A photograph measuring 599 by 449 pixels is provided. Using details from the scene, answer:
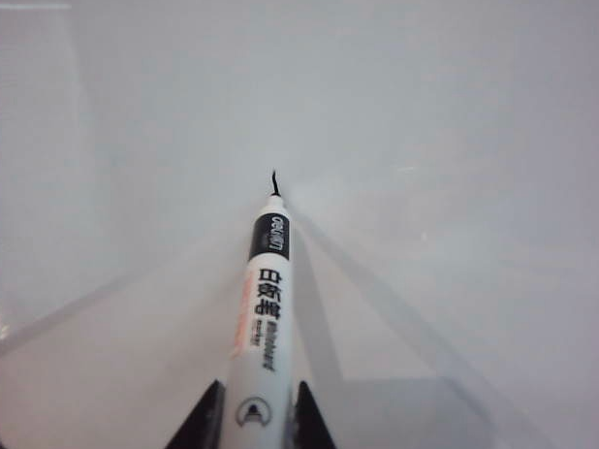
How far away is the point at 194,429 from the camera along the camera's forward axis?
8.2 centimetres

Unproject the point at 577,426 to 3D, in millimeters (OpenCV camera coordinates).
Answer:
(102, 74, 161)

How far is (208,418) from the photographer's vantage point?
0.08m

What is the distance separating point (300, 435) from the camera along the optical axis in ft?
0.26

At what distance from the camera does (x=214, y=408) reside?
0.09 meters

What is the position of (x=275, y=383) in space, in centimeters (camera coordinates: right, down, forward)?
(-0.5, 3.4, 9.5)

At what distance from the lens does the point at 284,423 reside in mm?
90

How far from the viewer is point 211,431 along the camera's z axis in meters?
0.08

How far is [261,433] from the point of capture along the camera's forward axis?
84 millimetres

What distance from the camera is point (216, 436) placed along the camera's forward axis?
0.266 feet

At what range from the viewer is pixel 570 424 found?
6.38 inches
